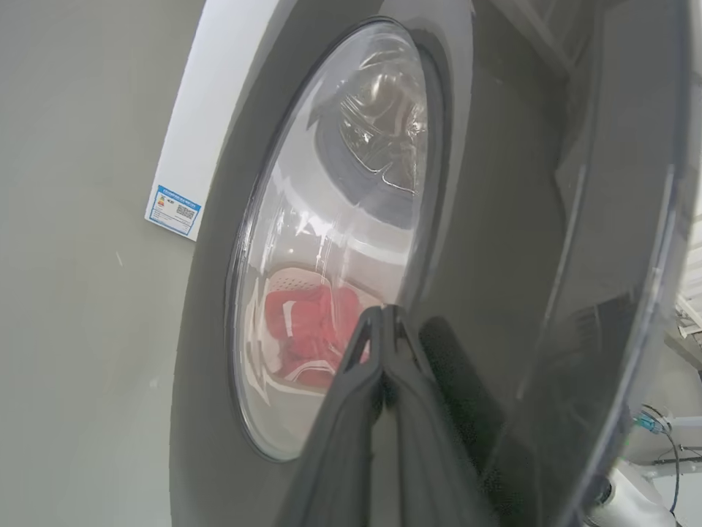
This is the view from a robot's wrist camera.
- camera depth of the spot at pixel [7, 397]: 19.5 in.
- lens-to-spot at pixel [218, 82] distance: 17.1 in.
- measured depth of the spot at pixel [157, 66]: 31.9 in.
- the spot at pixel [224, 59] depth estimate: 16.1 in.
